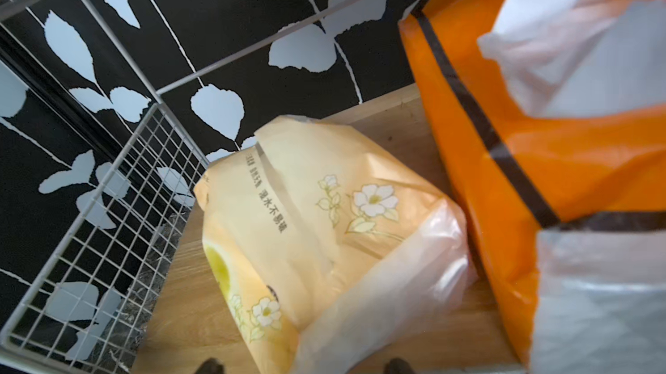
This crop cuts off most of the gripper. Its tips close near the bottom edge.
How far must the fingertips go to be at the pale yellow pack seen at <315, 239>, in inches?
1.7
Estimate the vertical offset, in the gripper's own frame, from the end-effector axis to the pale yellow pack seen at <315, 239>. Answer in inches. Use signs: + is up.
0.9
